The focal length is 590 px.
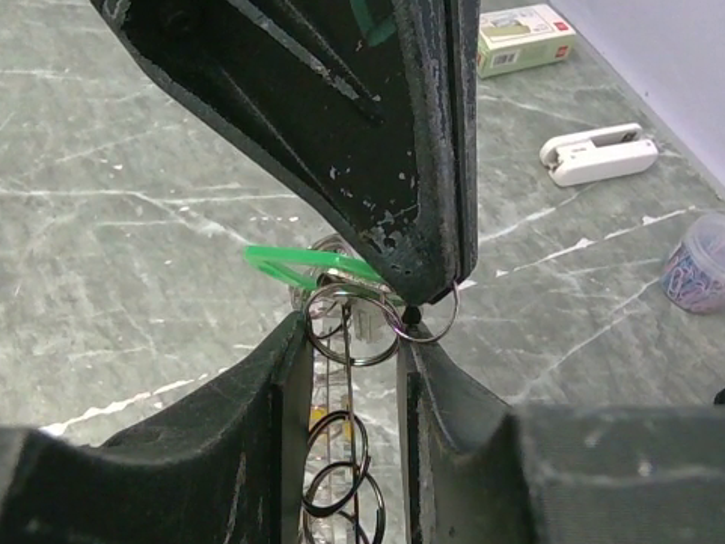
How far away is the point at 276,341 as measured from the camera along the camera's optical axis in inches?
4.89

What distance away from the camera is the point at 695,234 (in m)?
0.436

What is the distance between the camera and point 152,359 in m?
0.385

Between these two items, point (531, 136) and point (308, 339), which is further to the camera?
point (531, 136)

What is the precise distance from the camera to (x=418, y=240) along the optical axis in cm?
11.2

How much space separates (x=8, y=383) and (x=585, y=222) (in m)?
0.438

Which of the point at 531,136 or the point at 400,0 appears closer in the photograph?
the point at 400,0

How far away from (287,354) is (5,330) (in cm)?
34.4

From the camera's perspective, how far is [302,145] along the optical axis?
0.388 feet

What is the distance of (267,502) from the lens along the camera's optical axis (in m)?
0.089

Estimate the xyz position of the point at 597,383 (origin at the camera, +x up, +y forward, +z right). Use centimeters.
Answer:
(-7.8, 41.3, 16.6)

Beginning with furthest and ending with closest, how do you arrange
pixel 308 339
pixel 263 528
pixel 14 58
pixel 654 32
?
1. pixel 654 32
2. pixel 14 58
3. pixel 308 339
4. pixel 263 528

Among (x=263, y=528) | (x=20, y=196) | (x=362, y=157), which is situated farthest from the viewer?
(x=20, y=196)

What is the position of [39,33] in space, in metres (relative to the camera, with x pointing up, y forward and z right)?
(0.218, 0.539, -0.295)

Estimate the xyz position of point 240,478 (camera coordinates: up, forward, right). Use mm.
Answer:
(-25, 73, -15)

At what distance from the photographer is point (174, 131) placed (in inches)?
19.43

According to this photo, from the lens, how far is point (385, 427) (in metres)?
0.379

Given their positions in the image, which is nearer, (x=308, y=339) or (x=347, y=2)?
(x=347, y=2)

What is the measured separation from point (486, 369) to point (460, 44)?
33.1 centimetres

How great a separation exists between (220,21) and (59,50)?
502 mm

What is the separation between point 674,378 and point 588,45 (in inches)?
15.84

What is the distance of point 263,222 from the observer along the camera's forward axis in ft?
1.491

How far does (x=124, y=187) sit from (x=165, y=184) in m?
0.030
